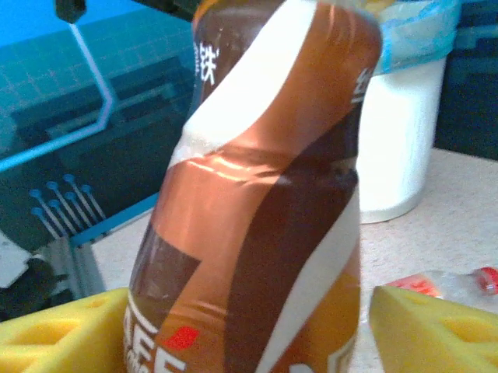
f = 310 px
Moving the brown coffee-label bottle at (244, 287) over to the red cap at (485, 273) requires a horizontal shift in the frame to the right.
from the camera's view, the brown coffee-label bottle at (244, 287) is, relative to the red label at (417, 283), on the left.
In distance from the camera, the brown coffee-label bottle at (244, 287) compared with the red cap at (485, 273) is closer.
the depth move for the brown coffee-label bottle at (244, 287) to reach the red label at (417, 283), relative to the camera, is farther
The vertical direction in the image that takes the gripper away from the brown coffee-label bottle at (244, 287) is down.
